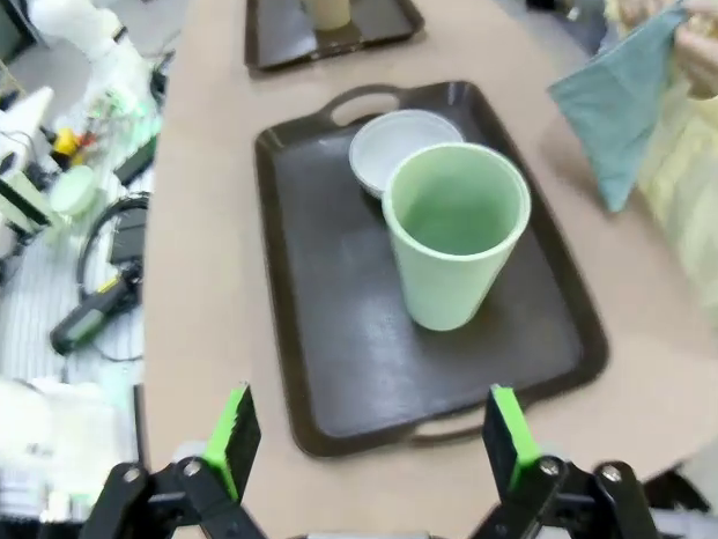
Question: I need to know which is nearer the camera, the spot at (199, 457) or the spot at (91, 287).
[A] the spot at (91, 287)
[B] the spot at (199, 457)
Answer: B

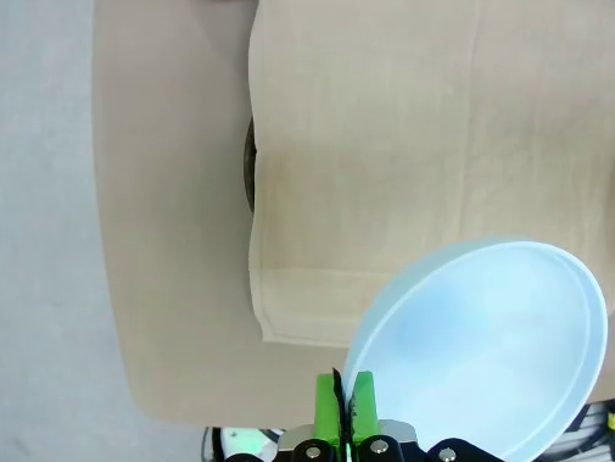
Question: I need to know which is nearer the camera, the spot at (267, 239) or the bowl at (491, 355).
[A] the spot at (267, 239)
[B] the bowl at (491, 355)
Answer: B

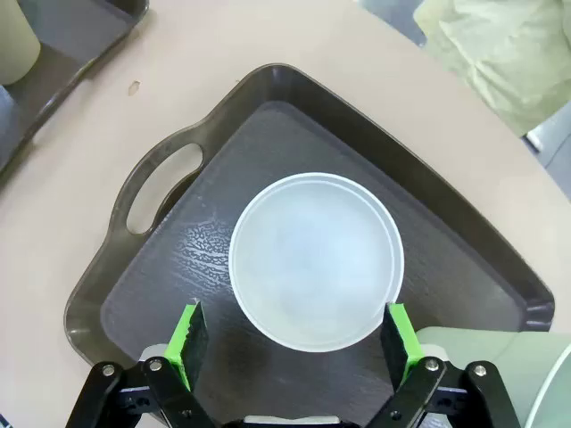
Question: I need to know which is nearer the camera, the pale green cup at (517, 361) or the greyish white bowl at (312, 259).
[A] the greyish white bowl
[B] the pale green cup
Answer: B

